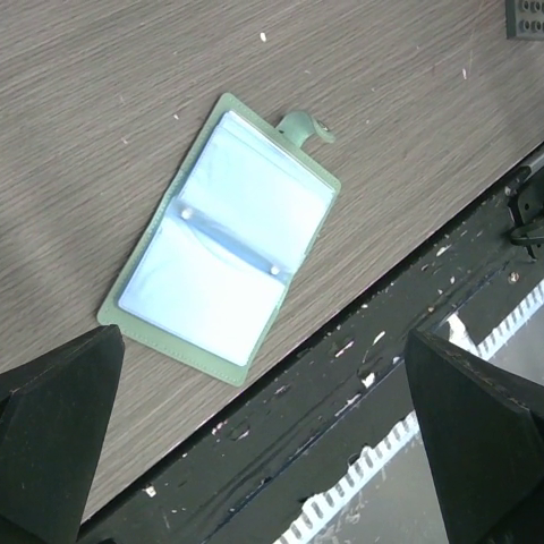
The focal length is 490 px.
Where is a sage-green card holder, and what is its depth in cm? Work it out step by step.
Pixel: (195, 297)
Edge pixels: (167, 354), (287, 114)
Size in pixels = sqrt((287 - 167)^2 + (354 - 114)^2) = 268 px
Physical size: about 17.2 cm
Distance = focal length * physical size / size in pixels = 490 * 17.2 / 268 = 31.4 cm
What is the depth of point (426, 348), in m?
0.13
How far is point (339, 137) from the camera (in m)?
0.35
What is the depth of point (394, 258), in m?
0.38
